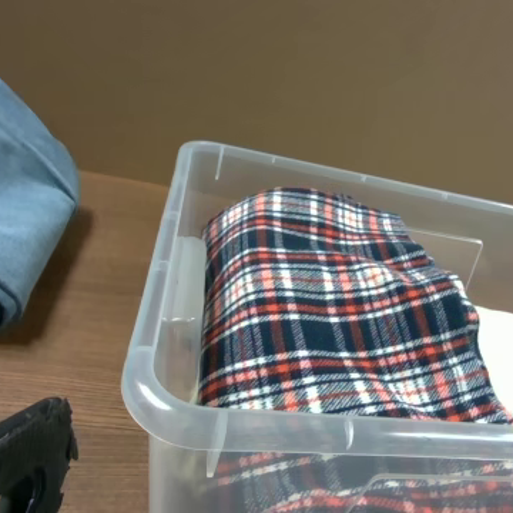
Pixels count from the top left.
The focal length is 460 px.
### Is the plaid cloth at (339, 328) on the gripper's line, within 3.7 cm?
no

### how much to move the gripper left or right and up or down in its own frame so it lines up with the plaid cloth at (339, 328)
right 2.3 cm, down 7.7 cm

